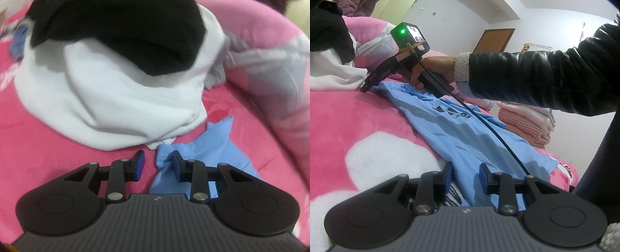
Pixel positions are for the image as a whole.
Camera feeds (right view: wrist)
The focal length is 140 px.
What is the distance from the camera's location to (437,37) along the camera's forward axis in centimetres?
229.1

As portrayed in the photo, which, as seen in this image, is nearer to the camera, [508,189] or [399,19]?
[508,189]

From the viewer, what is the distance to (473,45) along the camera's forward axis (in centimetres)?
274.5

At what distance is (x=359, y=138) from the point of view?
0.121m

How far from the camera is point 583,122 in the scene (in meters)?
1.171

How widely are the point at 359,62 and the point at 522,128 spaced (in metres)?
0.830

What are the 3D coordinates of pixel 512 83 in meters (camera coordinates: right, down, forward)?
(0.086, -0.091, 0.243)

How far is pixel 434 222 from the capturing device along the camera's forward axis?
0.052 meters

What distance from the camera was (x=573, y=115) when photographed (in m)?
1.263

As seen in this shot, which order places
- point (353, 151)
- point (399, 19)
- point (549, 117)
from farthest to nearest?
point (399, 19) → point (549, 117) → point (353, 151)

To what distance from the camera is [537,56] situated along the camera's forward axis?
215 mm

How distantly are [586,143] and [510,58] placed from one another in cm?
148.5

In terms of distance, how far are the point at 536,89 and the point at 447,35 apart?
2.868 metres

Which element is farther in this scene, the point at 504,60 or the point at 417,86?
the point at 417,86

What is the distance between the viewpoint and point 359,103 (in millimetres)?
198

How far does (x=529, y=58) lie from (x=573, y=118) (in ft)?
4.878

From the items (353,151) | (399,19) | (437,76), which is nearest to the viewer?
(353,151)

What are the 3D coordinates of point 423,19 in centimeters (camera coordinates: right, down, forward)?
(-77.8, -208.0, 196.2)

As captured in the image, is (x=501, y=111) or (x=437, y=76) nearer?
(x=437, y=76)

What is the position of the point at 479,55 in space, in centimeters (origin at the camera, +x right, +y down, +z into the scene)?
(2.6, -15.7, 26.0)

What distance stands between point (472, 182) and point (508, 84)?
191 millimetres

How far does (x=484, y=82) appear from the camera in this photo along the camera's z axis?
0.859 ft

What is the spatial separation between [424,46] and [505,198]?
30.4 centimetres
